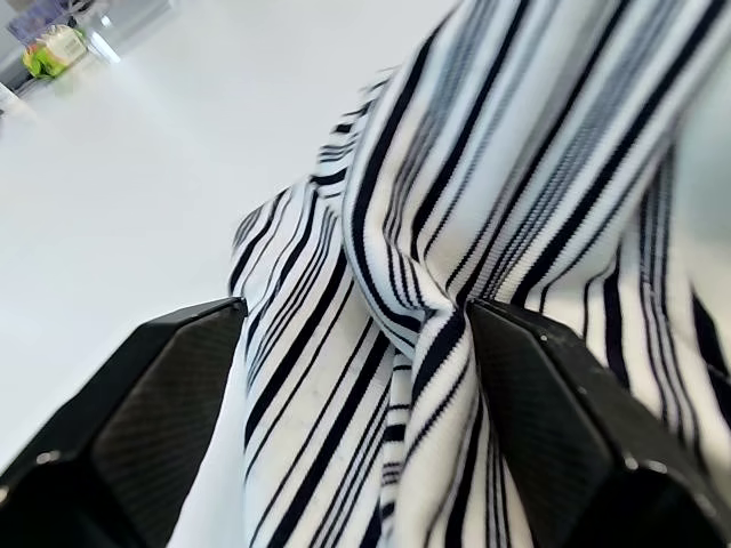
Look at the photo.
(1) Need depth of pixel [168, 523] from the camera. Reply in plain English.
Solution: 6.3 centimeters.
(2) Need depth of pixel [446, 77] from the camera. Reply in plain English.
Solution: 9.1 centimeters.
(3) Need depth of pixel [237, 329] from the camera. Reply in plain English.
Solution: 9.0 centimeters.
